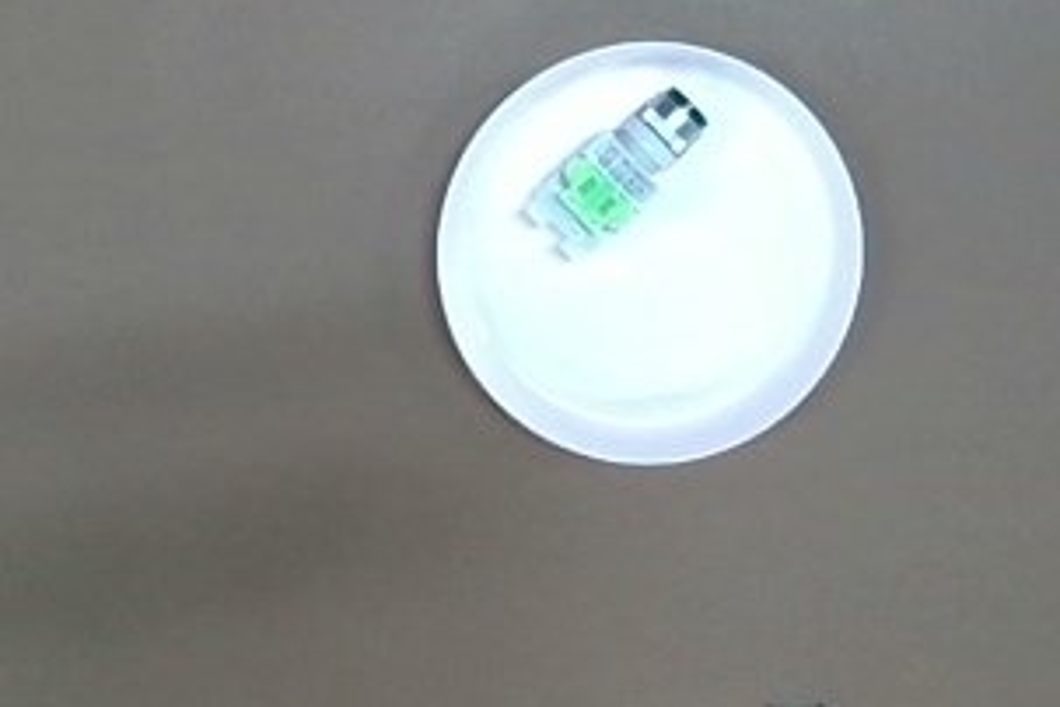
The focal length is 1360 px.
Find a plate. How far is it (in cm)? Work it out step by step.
Position in the image: (662, 344)
Edges: (439, 253), (862, 253)
Apparent size = 862 - 439 = 423 px
Real size ≈ 18.4 cm
Depth = focal length × real size / apparent size = 1360 × 18.4 / 423 = 59.2 cm
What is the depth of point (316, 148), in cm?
60.1
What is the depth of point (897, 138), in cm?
59.4
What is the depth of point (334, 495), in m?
0.616
